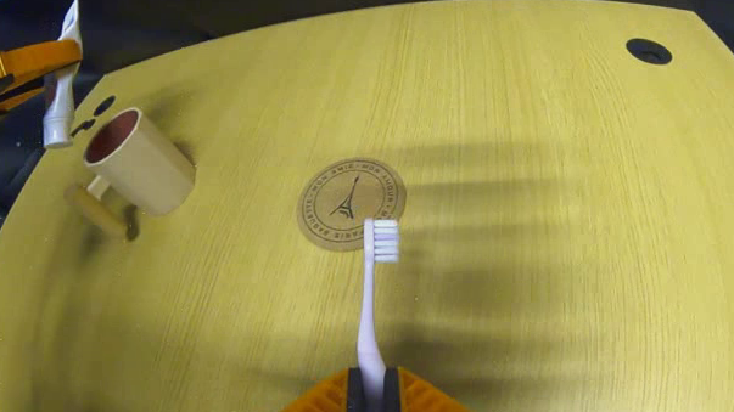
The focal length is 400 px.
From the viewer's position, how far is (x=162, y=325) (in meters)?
0.308

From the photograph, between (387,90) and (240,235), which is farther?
(387,90)

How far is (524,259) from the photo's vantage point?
26.3 centimetres

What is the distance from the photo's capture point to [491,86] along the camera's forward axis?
36.8cm

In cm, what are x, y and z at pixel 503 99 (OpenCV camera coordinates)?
(13.4, -11.9, 35.4)

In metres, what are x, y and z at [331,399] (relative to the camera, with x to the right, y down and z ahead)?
(-0.012, 0.074, 0.118)

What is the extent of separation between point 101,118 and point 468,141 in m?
0.561

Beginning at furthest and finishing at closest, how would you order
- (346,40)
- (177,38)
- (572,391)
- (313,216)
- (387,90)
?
(177,38) → (346,40) → (387,90) → (313,216) → (572,391)

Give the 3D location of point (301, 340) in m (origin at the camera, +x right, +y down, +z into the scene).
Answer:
(-0.048, 0.114, 0.272)

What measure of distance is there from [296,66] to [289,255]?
297 millimetres

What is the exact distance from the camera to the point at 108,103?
0.538 metres

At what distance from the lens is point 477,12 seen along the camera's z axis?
450 mm

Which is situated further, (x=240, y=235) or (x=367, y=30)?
(x=367, y=30)

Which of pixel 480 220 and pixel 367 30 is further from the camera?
pixel 367 30

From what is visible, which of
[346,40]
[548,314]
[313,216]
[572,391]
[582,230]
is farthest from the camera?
[346,40]

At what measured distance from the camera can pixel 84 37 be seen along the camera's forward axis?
49.0 cm

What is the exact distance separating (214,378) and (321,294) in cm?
12.0

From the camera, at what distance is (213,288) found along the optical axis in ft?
1.040

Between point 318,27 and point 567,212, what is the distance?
44.0 centimetres

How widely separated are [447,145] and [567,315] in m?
0.193

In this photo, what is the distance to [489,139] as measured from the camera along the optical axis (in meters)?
0.331

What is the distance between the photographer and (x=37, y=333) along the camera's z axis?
1.101 ft

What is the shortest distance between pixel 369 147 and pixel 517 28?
10.56 inches
